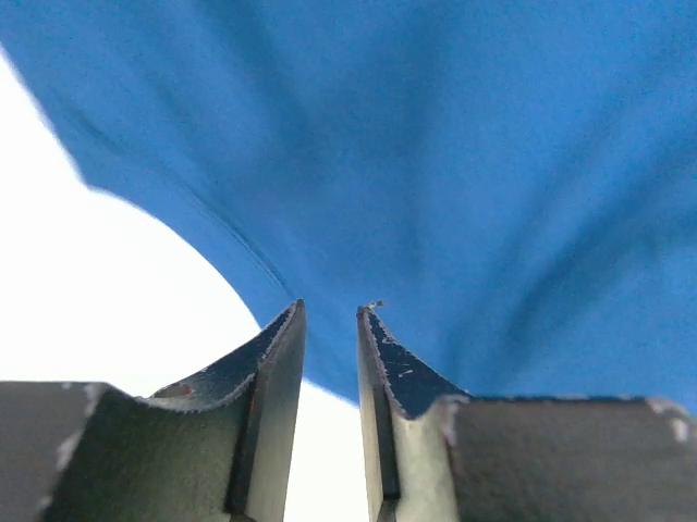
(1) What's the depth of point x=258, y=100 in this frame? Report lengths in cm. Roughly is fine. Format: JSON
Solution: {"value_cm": 20}
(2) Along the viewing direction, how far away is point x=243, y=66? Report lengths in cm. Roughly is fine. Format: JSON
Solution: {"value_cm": 19}
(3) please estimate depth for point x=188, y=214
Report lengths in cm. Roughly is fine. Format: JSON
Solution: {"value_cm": 22}
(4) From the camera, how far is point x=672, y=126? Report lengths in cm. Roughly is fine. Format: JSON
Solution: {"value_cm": 21}
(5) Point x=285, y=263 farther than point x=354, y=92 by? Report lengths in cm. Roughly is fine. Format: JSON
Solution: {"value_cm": 3}
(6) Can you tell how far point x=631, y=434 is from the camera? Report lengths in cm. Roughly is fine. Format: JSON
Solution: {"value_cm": 3}
